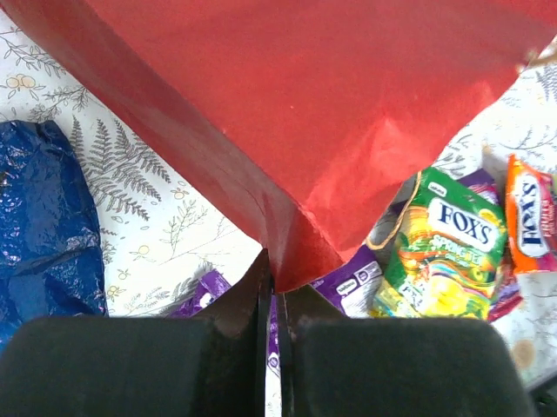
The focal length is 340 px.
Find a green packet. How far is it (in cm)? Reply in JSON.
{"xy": [451, 238], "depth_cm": 33.1}
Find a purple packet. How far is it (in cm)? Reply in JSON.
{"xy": [352, 284], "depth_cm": 33.3}
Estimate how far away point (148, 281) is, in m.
0.292
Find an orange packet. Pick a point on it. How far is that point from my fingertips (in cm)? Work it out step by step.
Where the fingertips would meet: at (272, 256), depth ~ 14.9 cm
Orange packet: at (531, 193), depth ~ 39.3 cm
Ahead = object depth - fingertip depth = 39.3 - 14.9 = 24.4 cm
Right of the fingertips ~ 29.9 cm
Down from the fingertips ~ -4.3 cm
Straight-line distance = sqrt(ahead**2 + right**2 + down**2) = sqrt(24.4**2 + 29.9**2 + (-4.3)**2) = 38.8 cm
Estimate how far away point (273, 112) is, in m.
0.084
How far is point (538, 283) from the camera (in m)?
0.441
